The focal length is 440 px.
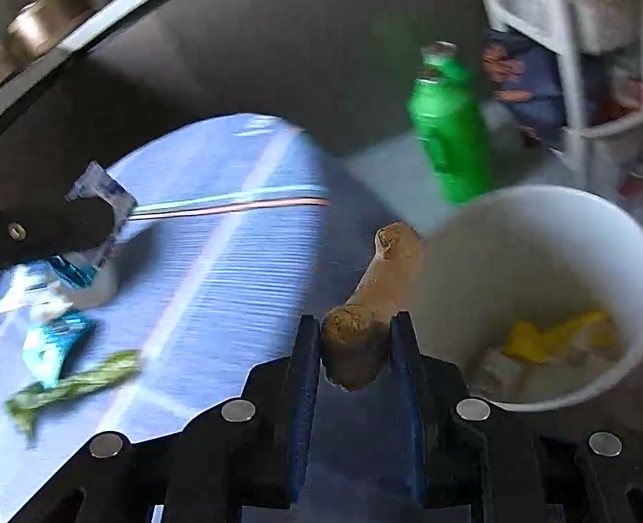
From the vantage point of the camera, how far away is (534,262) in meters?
0.375

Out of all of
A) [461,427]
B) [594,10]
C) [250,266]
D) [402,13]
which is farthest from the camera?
[402,13]

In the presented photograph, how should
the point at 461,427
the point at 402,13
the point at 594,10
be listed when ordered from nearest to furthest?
the point at 461,427, the point at 594,10, the point at 402,13

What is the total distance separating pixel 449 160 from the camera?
0.881 meters

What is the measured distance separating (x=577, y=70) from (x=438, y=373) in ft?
2.430

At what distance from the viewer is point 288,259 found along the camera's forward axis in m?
0.256

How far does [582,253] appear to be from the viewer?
336 mm

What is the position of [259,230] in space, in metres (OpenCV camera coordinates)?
(-0.042, -0.020, 0.289)

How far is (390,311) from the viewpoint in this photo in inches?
5.13

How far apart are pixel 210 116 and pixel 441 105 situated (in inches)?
26.67

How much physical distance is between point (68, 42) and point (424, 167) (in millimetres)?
1095

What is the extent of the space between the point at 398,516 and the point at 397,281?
26.0 cm

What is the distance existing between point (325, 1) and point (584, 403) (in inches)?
41.80

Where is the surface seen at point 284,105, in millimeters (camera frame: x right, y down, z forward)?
(-109, -432, 1159)

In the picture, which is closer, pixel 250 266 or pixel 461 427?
pixel 461 427

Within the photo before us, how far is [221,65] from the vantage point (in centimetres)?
107.1

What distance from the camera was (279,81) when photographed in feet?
3.646

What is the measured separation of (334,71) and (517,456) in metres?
1.164

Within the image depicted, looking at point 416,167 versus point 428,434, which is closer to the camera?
point 428,434

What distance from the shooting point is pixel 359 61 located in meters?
1.074

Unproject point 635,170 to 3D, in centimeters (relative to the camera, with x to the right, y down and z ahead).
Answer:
(66.2, -18.0, 73.0)

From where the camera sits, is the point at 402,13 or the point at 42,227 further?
the point at 402,13

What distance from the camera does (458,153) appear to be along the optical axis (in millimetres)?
865
